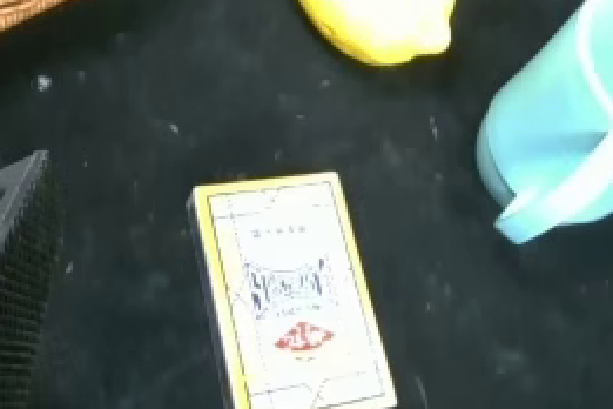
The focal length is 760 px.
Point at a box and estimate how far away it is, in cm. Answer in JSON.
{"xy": [294, 302], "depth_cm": 29.1}
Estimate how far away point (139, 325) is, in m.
0.289
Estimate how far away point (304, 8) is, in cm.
35.5
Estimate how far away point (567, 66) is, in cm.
28.4
